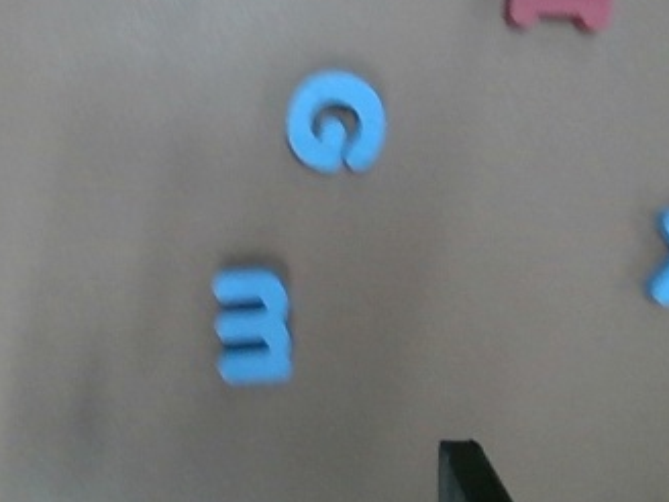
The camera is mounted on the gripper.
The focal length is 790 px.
(1) Camera-to-surface at [119, 180] range in m?
Solution: 0.254
(2) How far into the scene is the surface at [323, 370], counting from the camera in m?
Solution: 0.277
(3) How far is the surface at [266, 141] away from the surface at [119, 180] in m?
Solution: 0.050
(4) camera to the surface at [353, 156] distance pls
Give it in m.
Solution: 0.255
(5) Let me know the depth of the surface at [266, 141]. Give it in m.
Solution: 0.257
(6) Checking: how far is the surface at [323, 370] from the surface at [376, 282] in m?
Solution: 0.036
(7) Distance from the surface at [492, 39] to the surface at [88, 323] in m?
Solution: 0.164
(8) Depth of the surface at [376, 282] from the viewer in m?
Solution: 0.273
